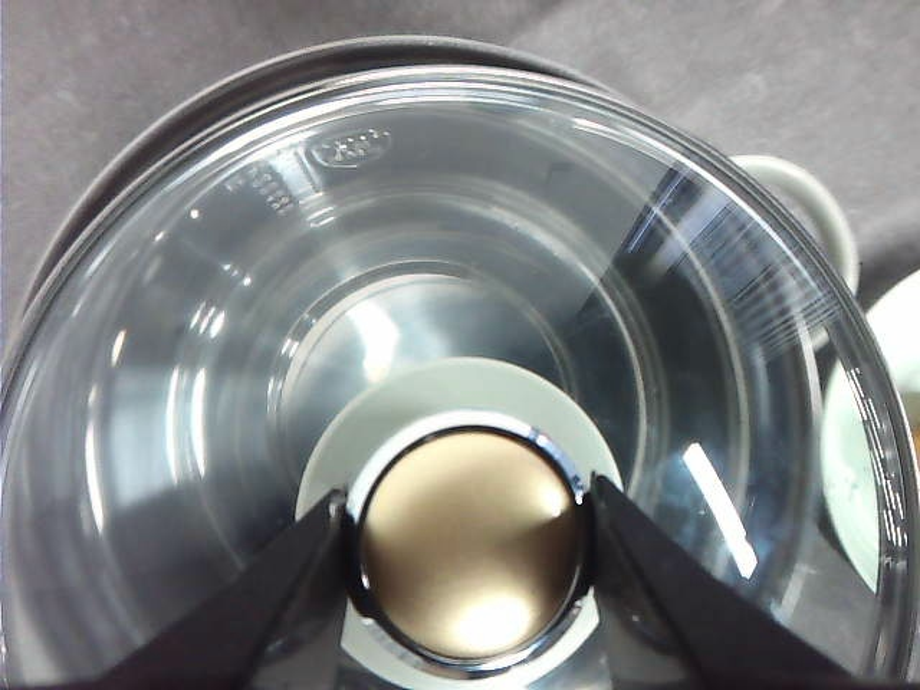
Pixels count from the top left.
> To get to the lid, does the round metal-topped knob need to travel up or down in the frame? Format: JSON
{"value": "up"}
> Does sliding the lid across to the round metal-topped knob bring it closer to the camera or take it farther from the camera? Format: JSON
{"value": "closer"}
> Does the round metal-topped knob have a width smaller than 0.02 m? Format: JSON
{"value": false}
